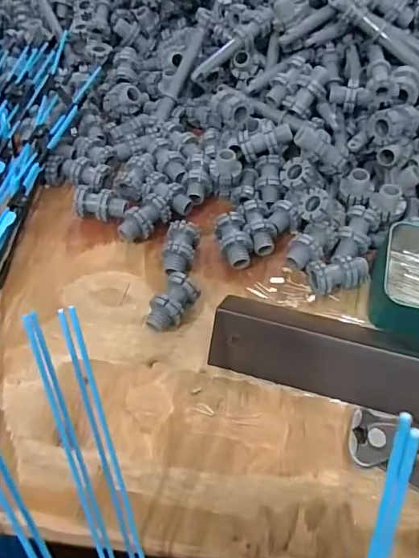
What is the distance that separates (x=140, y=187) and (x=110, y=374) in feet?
0.461

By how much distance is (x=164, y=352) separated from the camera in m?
0.288

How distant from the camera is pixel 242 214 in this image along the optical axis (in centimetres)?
32.1

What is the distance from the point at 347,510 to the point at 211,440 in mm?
79

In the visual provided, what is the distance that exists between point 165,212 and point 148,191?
0.025m

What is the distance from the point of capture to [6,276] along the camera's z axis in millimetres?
311

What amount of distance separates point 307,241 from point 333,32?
179 mm

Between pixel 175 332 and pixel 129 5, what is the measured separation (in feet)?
1.071

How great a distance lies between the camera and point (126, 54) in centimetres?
39.0

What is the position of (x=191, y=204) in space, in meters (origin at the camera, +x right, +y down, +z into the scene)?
(-0.014, -0.057, 0.338)

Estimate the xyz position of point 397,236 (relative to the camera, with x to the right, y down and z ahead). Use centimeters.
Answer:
(13.4, -3.1, 32.1)

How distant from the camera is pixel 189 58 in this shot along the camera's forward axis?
1.241 ft

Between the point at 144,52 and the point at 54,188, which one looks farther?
the point at 144,52

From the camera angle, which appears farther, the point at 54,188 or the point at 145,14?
the point at 145,14

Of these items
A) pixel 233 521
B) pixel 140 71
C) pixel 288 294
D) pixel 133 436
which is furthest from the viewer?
pixel 140 71

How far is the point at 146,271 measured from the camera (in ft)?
1.042

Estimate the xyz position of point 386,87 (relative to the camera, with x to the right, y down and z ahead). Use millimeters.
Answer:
(123, -134, 309)

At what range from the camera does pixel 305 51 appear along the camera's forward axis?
360 millimetres

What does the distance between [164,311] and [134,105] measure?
0.611 feet

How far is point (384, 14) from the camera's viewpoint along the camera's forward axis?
344 mm

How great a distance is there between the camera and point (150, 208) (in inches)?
12.63

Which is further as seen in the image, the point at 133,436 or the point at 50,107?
the point at 50,107

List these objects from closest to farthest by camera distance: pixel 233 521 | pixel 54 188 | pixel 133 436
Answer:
pixel 233 521 → pixel 133 436 → pixel 54 188
